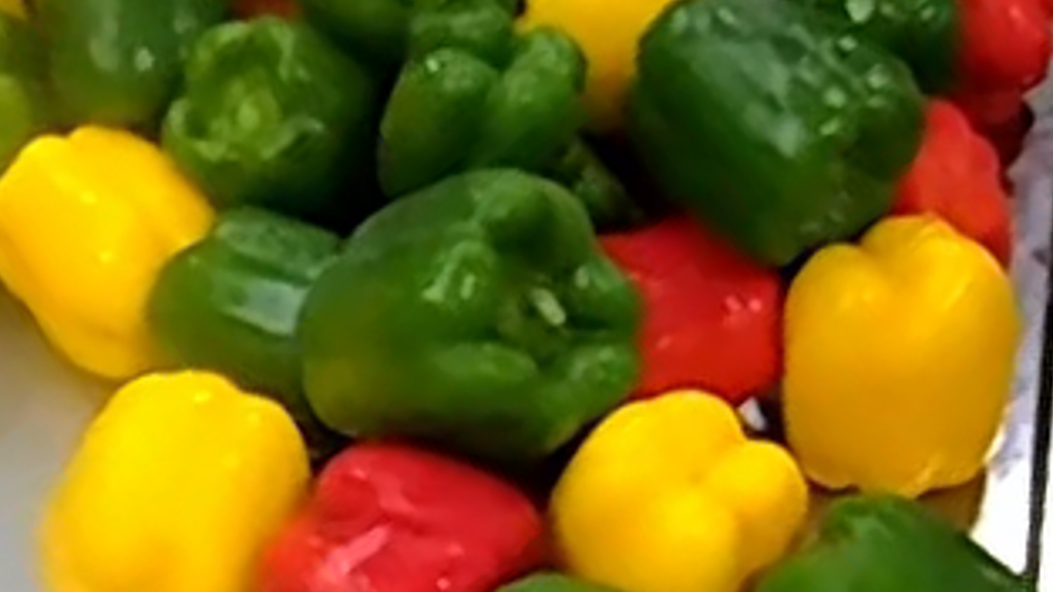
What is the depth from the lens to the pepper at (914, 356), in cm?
79.5
